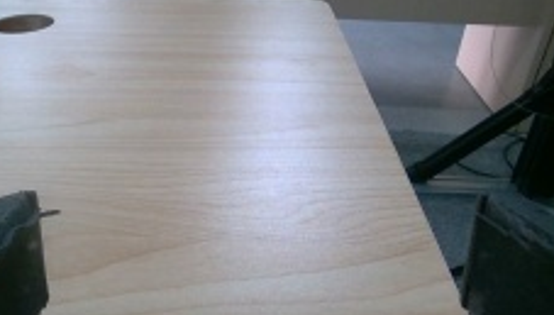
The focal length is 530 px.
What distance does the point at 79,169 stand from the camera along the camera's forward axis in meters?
0.233

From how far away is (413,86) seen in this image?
6.691 ft

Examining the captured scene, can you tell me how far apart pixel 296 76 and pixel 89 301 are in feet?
0.694

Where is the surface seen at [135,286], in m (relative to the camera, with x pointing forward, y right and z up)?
(0.173, -0.048, -0.044)

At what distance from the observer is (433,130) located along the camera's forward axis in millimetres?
1746

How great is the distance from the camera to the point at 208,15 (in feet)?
1.464

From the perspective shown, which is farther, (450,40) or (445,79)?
(450,40)

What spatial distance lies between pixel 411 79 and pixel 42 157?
6.483ft

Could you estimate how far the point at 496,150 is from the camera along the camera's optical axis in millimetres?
1675

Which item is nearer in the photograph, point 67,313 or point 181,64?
point 67,313

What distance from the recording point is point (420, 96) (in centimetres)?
197.1

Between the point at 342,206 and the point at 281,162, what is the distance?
0.041 metres

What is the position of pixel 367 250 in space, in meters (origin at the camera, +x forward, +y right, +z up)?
(0.200, 0.033, -0.034)

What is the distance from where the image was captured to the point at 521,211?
89 millimetres

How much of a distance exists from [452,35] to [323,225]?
2538 millimetres

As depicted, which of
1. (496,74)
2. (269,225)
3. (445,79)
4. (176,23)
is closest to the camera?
(269,225)

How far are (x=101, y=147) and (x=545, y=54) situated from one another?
1638 mm

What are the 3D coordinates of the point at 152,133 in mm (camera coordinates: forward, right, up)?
(267, -64, 12)

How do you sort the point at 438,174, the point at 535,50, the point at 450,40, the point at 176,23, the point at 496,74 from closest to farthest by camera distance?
1. the point at 176,23
2. the point at 438,174
3. the point at 535,50
4. the point at 496,74
5. the point at 450,40

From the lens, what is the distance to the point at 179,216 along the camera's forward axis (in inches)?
8.22

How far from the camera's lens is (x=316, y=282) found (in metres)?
0.183

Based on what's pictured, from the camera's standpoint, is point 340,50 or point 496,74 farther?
point 496,74

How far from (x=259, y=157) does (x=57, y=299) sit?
0.385ft
